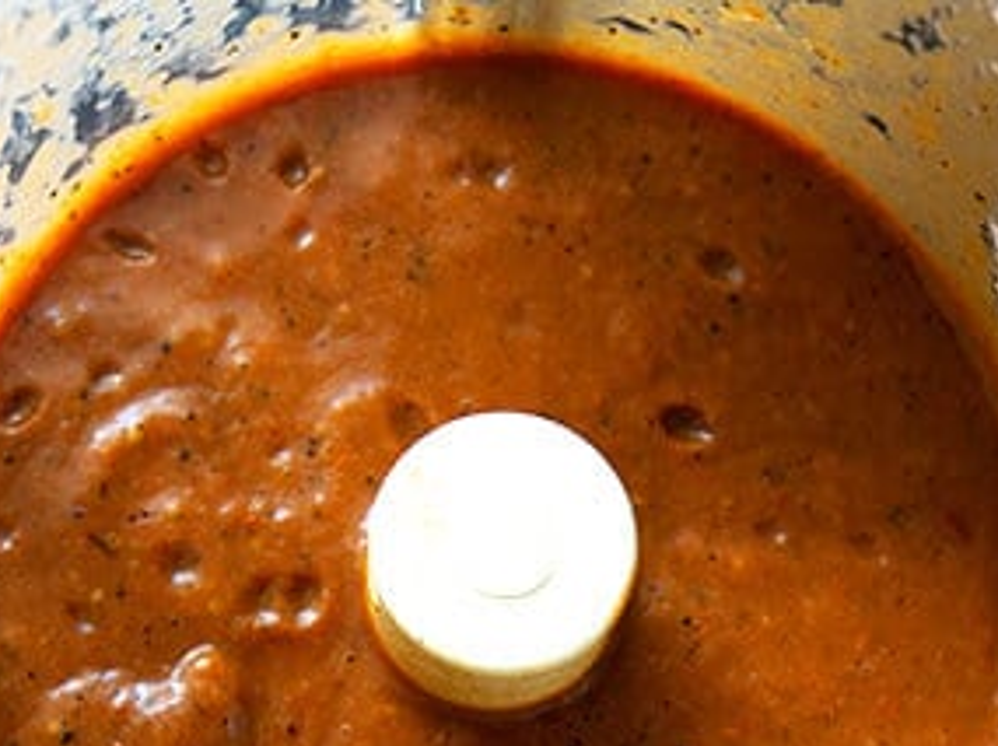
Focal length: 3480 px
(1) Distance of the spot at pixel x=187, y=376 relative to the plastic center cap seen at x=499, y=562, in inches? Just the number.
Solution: 2.6
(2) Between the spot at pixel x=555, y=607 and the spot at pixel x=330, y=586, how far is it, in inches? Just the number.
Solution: 1.6
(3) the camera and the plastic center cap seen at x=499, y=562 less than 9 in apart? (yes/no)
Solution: no
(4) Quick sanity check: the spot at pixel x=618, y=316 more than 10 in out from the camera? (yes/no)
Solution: yes
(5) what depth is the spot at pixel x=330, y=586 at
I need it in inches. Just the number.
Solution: 22.8
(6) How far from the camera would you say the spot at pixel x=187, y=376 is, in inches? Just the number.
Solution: 22.9
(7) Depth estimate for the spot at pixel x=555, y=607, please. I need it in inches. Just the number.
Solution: 22.1
